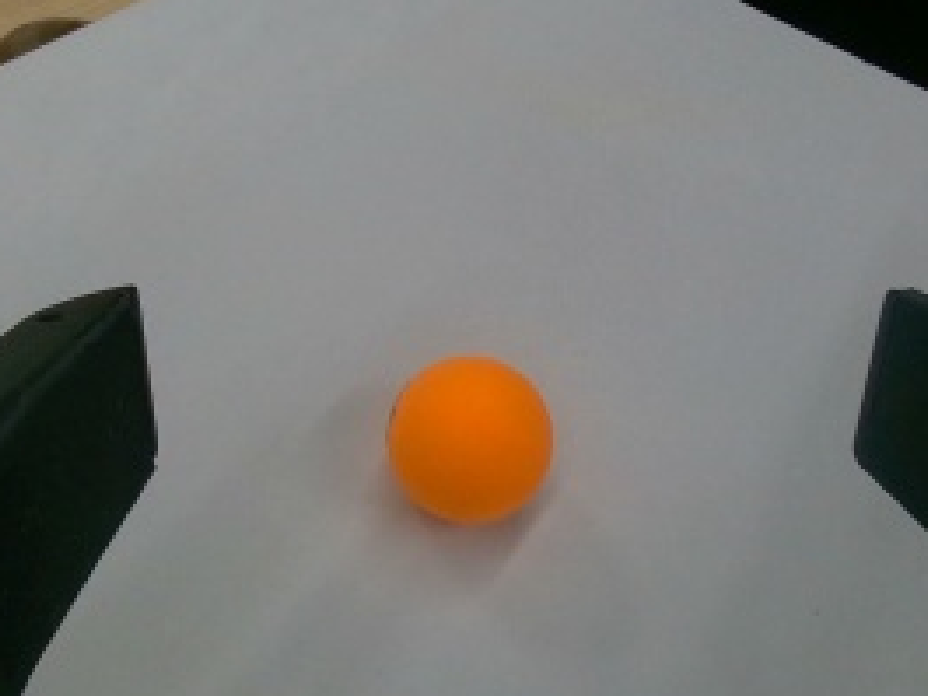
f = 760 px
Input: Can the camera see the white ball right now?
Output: no
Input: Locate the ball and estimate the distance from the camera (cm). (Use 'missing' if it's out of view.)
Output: column 471, row 435, 17.2cm
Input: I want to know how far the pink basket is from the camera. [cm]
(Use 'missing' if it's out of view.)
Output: missing
